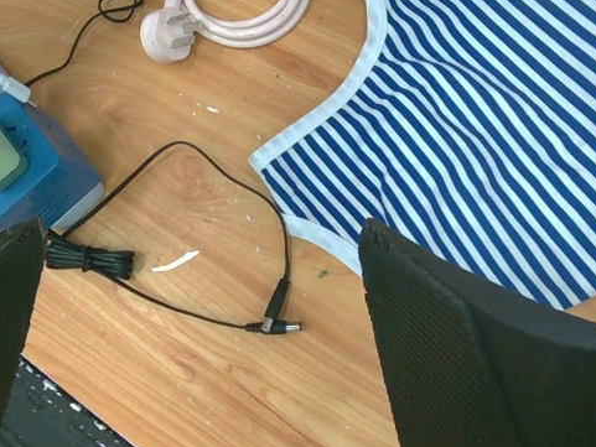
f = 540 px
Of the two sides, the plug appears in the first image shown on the left.
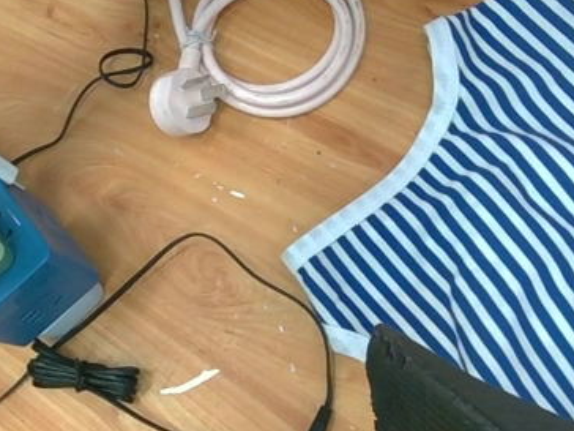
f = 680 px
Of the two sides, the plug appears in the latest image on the left.
